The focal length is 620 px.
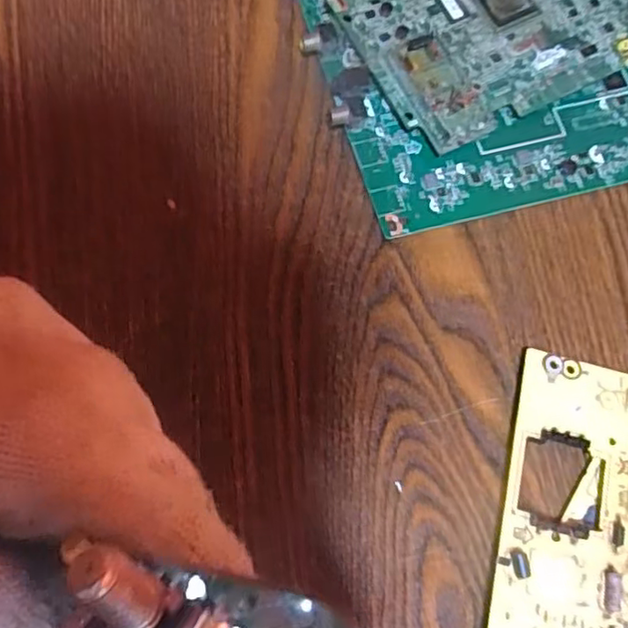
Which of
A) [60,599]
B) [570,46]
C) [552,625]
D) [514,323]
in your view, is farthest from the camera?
[570,46]

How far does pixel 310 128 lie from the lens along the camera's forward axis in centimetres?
31.4

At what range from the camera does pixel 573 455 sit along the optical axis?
28.6cm

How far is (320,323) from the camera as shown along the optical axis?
284mm

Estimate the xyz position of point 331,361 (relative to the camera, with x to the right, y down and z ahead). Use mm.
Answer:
(7, 22, 280)

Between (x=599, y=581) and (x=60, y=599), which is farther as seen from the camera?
(x=599, y=581)

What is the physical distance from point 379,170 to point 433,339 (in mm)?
86

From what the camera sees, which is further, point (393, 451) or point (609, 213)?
point (609, 213)

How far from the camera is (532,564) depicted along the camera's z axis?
25.9 centimetres

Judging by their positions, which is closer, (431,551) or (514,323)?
(431,551)

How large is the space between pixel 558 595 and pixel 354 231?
17.8 cm

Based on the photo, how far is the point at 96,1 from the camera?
0.324 metres

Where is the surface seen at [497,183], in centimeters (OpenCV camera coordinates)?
(8.7, -6.2, 31.6)

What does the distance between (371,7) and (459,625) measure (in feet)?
0.939

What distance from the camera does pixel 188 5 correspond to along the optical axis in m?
0.325

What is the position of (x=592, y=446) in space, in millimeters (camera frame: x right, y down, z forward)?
(118, 58, 280)

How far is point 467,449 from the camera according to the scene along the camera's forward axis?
0.279 m

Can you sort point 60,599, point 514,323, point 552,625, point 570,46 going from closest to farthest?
1. point 60,599
2. point 552,625
3. point 514,323
4. point 570,46

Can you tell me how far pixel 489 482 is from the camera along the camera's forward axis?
27.6 cm

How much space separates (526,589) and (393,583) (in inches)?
2.05

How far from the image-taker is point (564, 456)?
286 millimetres

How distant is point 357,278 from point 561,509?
0.133 m

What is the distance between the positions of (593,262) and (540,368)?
0.065m
